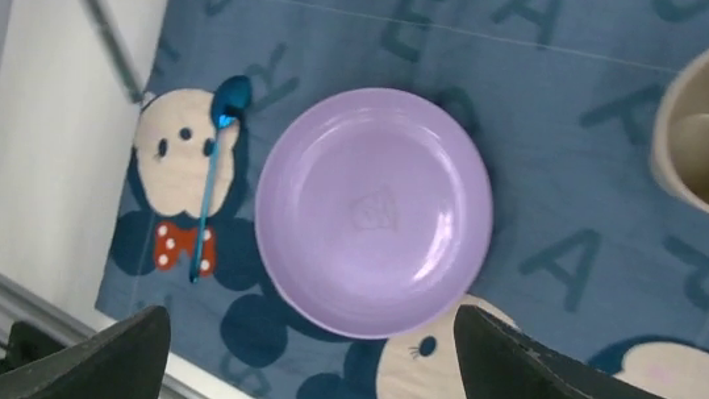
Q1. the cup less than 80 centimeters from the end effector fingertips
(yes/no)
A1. yes

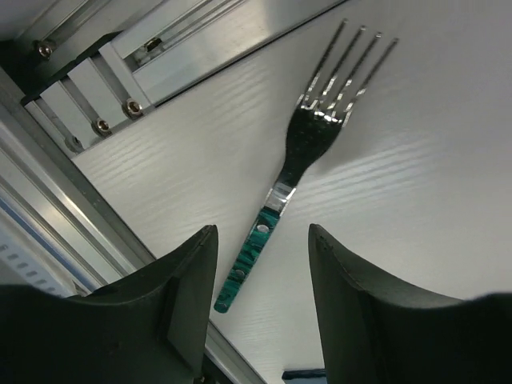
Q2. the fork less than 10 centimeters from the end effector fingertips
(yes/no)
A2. yes

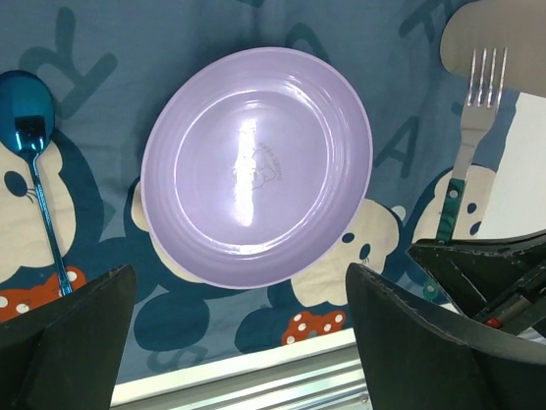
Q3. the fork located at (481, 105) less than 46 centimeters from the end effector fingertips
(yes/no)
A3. yes

